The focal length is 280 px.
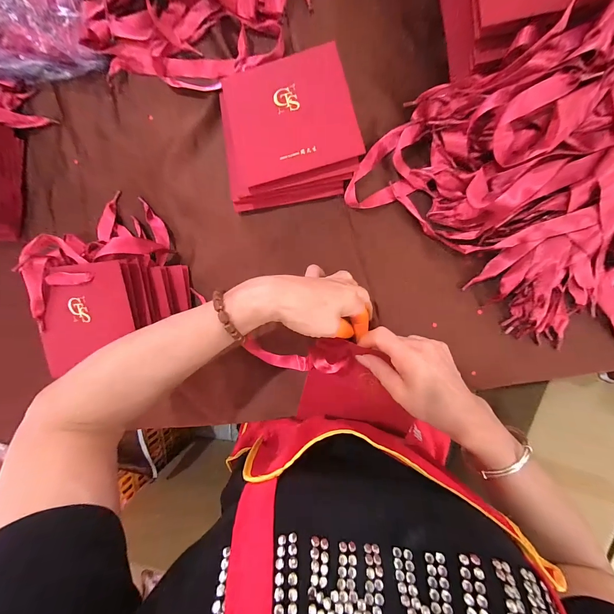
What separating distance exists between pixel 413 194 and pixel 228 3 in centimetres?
32.5

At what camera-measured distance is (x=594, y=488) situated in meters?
0.564

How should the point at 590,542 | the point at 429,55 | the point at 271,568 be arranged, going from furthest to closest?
the point at 429,55 → the point at 590,542 → the point at 271,568

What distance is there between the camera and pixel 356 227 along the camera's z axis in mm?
360

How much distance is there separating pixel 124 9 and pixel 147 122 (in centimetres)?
13.4

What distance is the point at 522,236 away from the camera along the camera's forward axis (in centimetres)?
30.6

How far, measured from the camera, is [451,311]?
1.156 feet

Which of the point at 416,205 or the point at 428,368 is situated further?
the point at 416,205

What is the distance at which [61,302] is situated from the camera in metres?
0.335

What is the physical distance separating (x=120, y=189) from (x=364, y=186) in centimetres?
32.4

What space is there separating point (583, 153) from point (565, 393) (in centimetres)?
50.9

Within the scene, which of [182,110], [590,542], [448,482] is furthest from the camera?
[182,110]

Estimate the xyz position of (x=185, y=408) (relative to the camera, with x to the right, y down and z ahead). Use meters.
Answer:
(-0.160, 0.134, 0.375)

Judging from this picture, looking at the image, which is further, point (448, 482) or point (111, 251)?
point (111, 251)

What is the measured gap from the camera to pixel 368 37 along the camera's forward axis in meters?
0.352

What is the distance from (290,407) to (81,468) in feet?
0.710

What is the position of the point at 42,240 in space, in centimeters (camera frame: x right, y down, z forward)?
(-30.3, -7.6, 32.4)

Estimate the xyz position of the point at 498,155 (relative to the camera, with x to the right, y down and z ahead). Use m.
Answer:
(0.195, -0.154, 0.288)

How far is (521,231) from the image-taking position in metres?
0.306

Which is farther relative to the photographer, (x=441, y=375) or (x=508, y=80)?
(x=508, y=80)

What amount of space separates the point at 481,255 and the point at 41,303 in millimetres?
528

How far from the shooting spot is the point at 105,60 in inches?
14.49

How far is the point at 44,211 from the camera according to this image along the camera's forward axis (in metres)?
0.398
